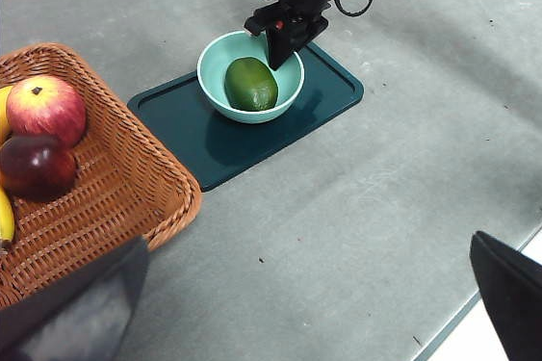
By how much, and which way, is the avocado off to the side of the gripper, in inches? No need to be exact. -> left 3 in
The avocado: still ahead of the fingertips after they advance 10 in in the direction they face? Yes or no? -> yes
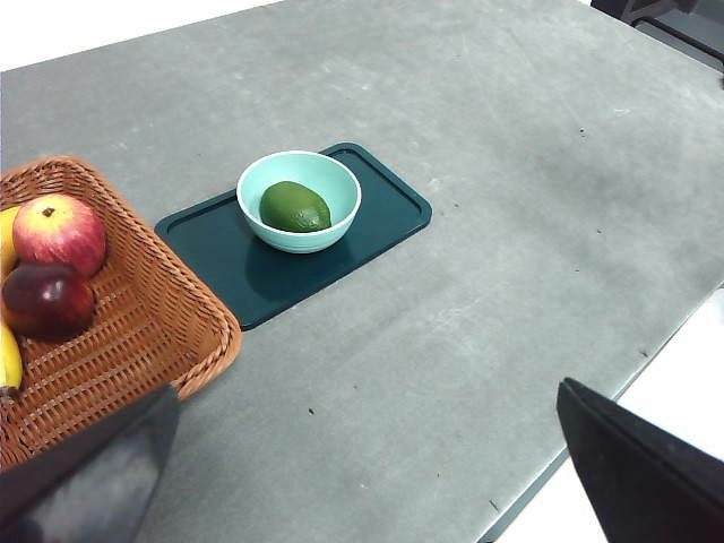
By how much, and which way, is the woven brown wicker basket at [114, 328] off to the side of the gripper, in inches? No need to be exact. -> left 9 in
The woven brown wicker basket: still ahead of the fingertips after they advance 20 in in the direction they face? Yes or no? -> no
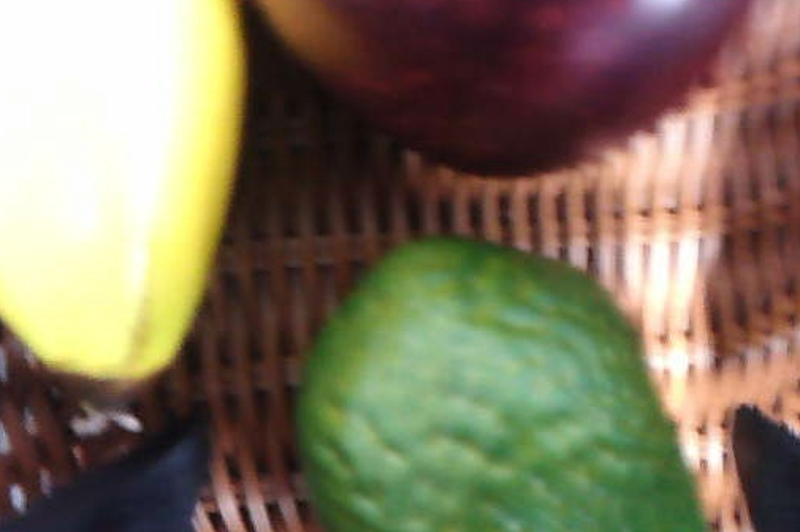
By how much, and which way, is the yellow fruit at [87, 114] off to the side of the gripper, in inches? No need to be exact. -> left 2 in
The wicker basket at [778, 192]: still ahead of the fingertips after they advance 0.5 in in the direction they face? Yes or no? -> yes
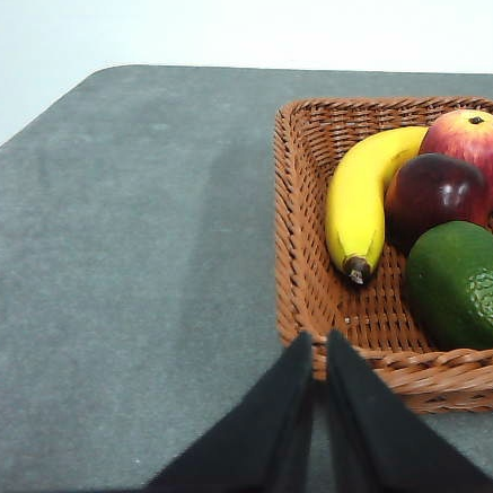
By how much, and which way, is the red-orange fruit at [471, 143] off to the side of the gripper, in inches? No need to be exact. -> right 4 in
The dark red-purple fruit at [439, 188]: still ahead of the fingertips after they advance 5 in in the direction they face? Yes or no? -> yes
